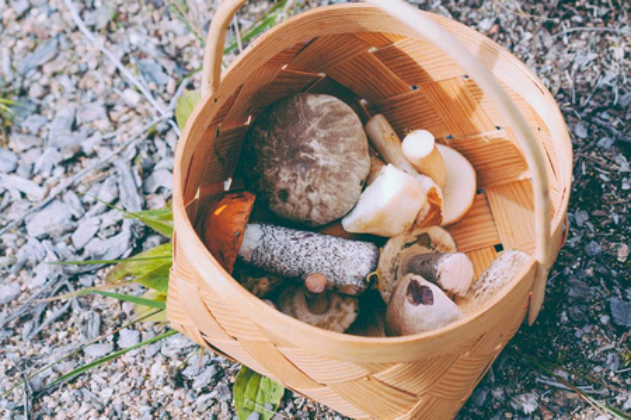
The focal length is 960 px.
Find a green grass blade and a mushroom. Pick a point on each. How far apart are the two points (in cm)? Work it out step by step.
Green grass blade: pixel (108, 359), depth ≈ 74.3 cm
Mushroom: pixel (285, 247), depth ≈ 71.2 cm
Offset in the image plane ≈ 16.4 cm
Depth offset = 74.3 − 71.2 = 3.1 cm
Distance = √(offset in the image plane² + depth offset²) = √(16.4² + 3.1²) = 16.7 cm
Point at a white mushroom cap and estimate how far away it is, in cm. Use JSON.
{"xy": [386, 205], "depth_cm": 70.4}
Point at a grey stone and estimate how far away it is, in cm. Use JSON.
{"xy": [48, 219], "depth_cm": 84.2}
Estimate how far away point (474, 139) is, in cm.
77.0
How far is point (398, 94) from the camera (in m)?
0.78
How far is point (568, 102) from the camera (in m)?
0.85
